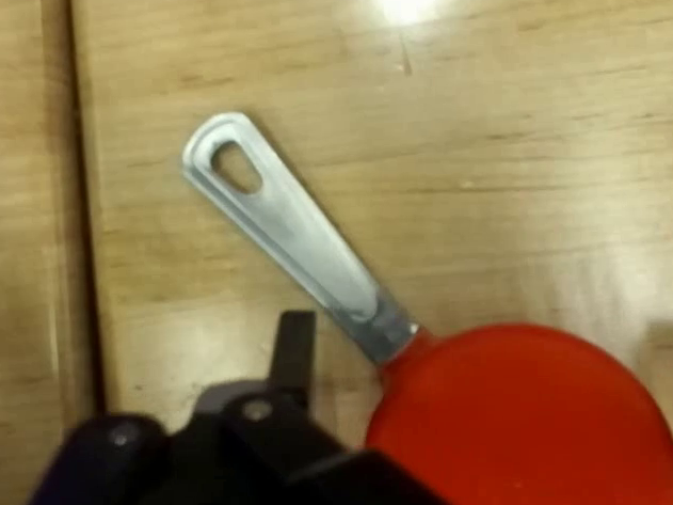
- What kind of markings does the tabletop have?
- It has a light wood grain with thin, darker streaks.
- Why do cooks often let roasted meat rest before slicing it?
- Resting helps the meat hold on to more of its juices when it's cut.
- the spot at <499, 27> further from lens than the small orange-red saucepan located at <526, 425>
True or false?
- True
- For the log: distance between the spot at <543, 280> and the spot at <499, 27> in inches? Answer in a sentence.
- A straight line from the spot at <543, 280> to the spot at <499, 27> would be 2.5 in long.
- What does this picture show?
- A red pan with a silvery handle lies on a light wooden surface, with part of a black gripper in the foreground.
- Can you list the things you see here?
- red pan, wooden surface, black gripper
